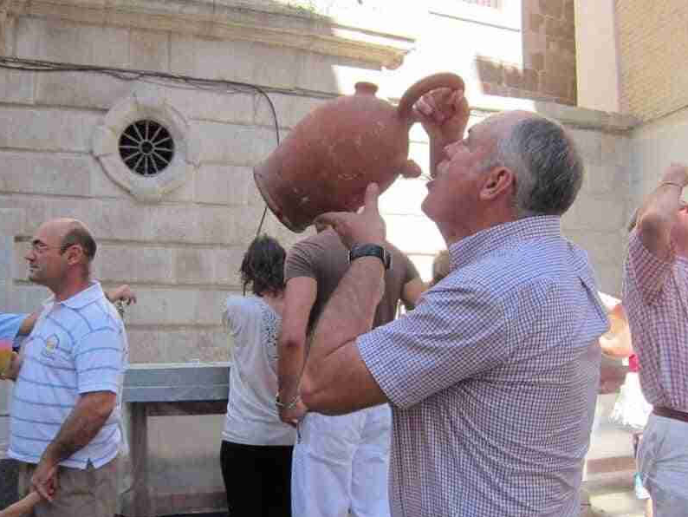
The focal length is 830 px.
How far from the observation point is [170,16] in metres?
7.24

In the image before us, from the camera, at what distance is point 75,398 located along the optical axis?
3.01m

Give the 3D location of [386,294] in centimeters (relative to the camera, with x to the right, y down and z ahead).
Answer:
(17, 15, 335)

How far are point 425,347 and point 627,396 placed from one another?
12.2 feet

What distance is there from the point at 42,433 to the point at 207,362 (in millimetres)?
4232

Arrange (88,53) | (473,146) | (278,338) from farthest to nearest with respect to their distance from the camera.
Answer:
1. (88,53)
2. (278,338)
3. (473,146)

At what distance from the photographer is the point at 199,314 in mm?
7309

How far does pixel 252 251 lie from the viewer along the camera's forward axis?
3715mm

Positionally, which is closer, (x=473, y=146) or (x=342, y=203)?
(x=473, y=146)

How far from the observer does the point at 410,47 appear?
8161 mm

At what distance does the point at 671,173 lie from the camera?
9.71 feet

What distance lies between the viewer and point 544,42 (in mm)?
13525

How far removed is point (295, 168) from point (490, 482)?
934mm

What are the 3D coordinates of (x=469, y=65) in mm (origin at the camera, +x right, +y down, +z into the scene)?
(1917, -2954, 12825)

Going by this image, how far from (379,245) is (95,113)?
5978 millimetres

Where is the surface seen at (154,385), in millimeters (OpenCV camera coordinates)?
(-949, 636, 4117)

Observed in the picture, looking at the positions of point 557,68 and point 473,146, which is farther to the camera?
point 557,68

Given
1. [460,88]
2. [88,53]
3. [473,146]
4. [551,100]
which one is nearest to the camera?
[473,146]

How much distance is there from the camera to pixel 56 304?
10.2ft

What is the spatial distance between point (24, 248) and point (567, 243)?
19.8 feet

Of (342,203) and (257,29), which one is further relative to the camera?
(257,29)

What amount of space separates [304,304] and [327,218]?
118 cm

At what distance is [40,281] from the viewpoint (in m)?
3.13
